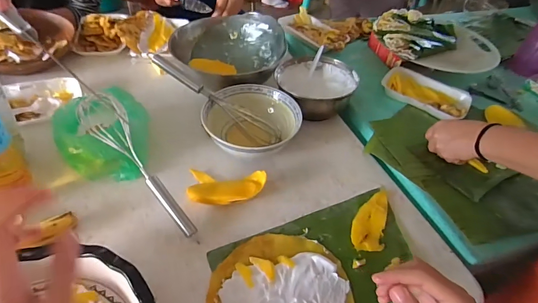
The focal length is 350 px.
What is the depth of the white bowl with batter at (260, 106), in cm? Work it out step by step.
Opposite edges: (200, 119), (302, 119)
Real size ≈ 18.5 cm
Size in pixels = 302 − 200 = 102 px
Distance = focal length × real size / size in pixels = 350 × 18.5 / 102 = 63.5 cm
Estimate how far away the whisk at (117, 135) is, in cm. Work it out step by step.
Opposite edges: (77, 114), (197, 229)
Real size ≈ 24.6 cm
Size in pixels = √((197 − 77)² + (229 − 114)²) = 166 px
Distance = focal length × real size / size in pixels = 350 × 24.6 / 166 = 51.9 cm
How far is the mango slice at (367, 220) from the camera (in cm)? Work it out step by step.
Opposite edges: (380, 189), (373, 251)
Real size ≈ 9.7 cm
Size in pixels = √((380 − 373)² + (251 − 189)²) = 62 px
Distance = focal length × real size / size in pixels = 350 × 9.7 / 62 = 54.8 cm
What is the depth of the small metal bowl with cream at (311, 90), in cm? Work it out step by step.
Opposite edges: (275, 79), (359, 80)
Real size ≈ 17.4 cm
Size in pixels = √((359 − 275)² + (80 − 79)²) = 84 px
Distance = focal length × real size / size in pixels = 350 × 17.4 / 84 = 72.5 cm
